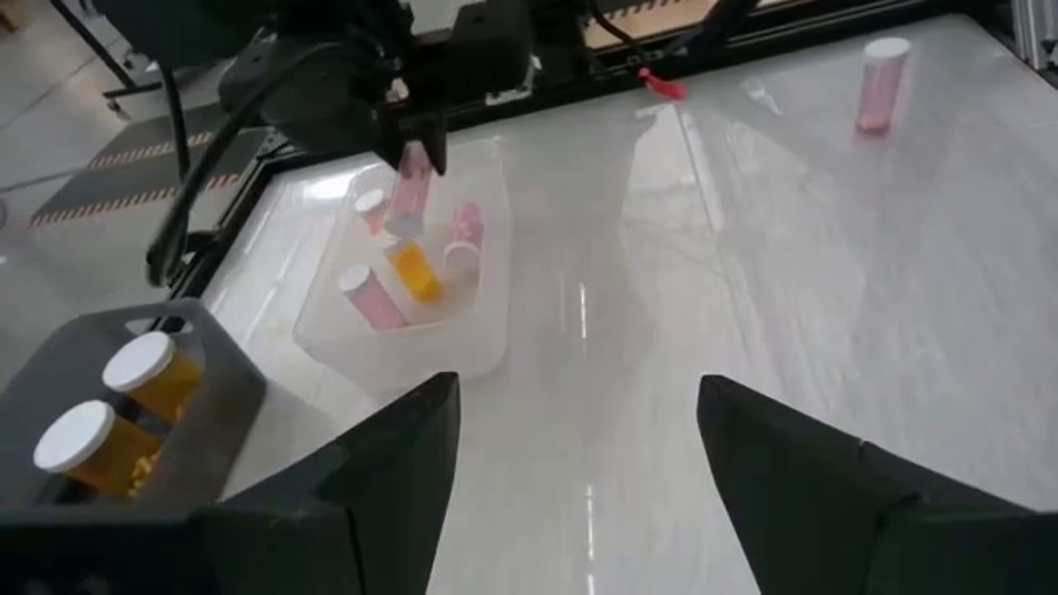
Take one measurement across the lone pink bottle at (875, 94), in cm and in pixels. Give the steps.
Physical span ≈ 6.7 cm
Opposite edges: (866, 134), (889, 38)
Span in pixels = √((889 − 866)² + (134 − 38)²) = 99 px
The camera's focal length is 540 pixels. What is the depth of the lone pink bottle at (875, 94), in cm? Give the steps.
Depth = focal length × physical span / span in pixels = 540 × 6.7 / 99 = 36.5 cm
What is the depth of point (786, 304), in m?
0.325
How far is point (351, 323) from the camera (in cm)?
39.9
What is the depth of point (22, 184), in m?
3.267
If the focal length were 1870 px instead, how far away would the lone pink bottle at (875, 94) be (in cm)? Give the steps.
Depth = focal length × physical span / span in pixels = 1870 × 6.7 / 99 = 126.6 cm
